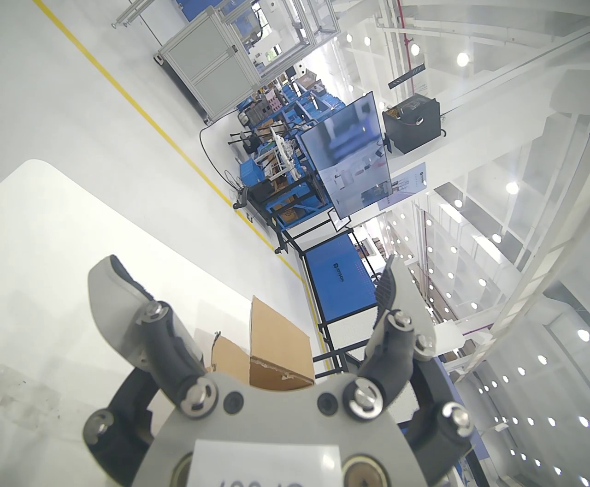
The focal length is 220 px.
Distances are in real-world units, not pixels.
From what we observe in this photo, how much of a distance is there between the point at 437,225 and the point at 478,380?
396.9cm

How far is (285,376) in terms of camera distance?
0.491m

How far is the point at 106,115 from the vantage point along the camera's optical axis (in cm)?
139.9

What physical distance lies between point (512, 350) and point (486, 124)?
474.7cm

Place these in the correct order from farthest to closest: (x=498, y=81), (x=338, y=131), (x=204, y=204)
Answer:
(x=498, y=81)
(x=338, y=131)
(x=204, y=204)

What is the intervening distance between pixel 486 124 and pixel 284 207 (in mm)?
3255

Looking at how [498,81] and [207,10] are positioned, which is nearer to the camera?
[207,10]

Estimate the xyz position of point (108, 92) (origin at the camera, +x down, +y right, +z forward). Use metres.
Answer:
(-1.124, -1.262, 1.500)

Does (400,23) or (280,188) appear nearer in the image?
(280,188)

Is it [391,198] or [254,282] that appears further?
[391,198]

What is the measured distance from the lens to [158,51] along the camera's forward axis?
2303 mm

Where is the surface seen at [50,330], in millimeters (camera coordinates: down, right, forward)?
(112, -313, 275)

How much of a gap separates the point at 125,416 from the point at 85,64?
2.298 metres

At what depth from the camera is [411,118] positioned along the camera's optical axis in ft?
10.202

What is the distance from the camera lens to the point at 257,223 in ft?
9.800

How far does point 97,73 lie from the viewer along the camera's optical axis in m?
1.468

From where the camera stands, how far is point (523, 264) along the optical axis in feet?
12.773

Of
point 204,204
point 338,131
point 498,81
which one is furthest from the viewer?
point 498,81

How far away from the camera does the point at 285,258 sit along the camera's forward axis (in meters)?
3.380

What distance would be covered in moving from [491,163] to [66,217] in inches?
217.75

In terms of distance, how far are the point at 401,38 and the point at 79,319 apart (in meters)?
6.206

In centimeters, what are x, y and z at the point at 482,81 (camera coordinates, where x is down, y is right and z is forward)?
(-264.9, 321.0, 320.5)

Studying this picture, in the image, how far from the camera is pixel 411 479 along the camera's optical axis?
47 millimetres
